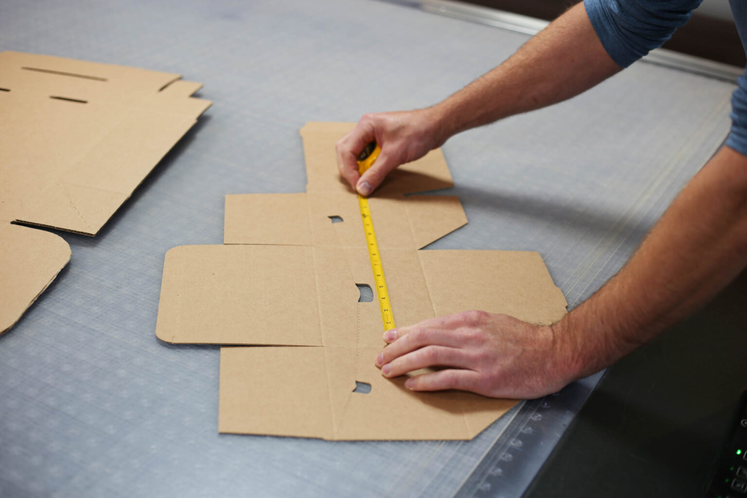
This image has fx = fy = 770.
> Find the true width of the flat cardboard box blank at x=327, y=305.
about 0.383 m
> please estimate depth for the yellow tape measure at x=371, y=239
about 0.814 m
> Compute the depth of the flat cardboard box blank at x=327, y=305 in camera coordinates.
about 0.726 m
